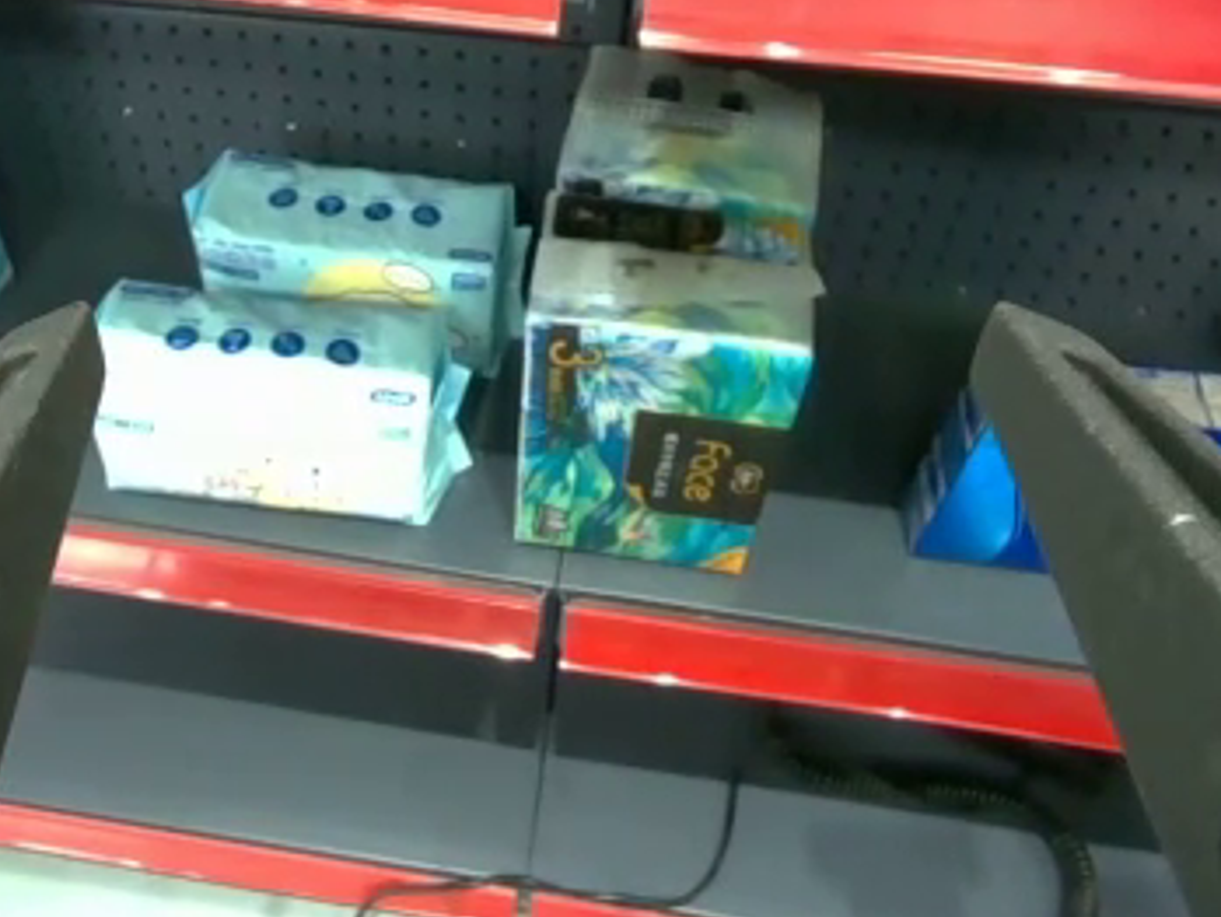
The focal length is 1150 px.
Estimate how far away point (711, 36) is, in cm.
35.2
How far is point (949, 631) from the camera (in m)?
0.628
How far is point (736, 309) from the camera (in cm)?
52.5
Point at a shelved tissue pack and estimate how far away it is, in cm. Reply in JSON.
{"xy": [278, 404], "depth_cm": 61.7}
